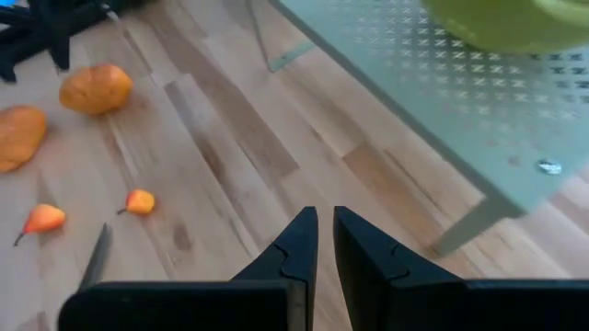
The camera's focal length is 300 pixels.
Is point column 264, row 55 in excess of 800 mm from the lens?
no
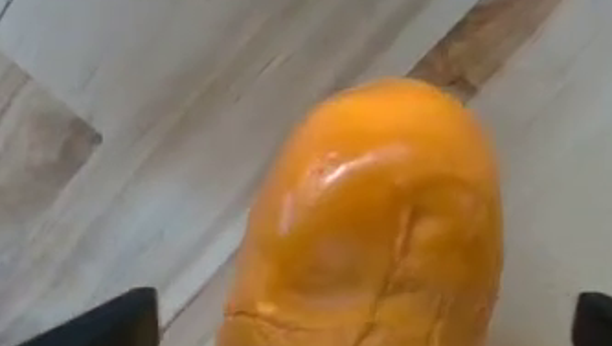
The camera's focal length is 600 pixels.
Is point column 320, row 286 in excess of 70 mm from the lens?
yes
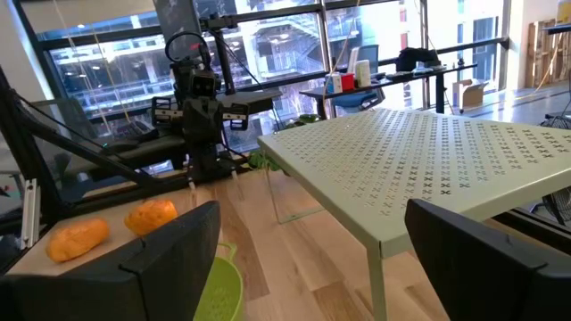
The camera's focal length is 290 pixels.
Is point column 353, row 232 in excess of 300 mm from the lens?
no
